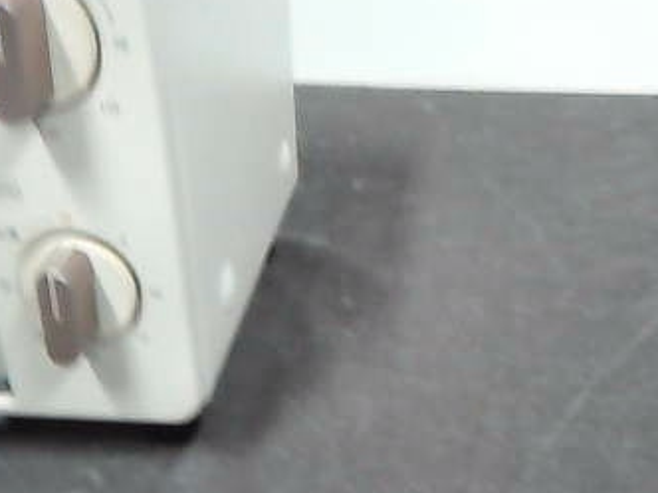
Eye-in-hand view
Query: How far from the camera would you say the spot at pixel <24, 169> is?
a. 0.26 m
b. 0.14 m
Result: a
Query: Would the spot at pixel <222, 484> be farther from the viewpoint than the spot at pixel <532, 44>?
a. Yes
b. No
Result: b
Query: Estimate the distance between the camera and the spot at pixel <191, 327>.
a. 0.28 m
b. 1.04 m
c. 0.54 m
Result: a
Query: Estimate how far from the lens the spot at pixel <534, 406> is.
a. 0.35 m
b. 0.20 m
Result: a
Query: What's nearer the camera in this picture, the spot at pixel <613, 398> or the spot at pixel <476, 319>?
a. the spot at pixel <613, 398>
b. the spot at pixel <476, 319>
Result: a
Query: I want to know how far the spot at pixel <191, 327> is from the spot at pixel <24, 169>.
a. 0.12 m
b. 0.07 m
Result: b
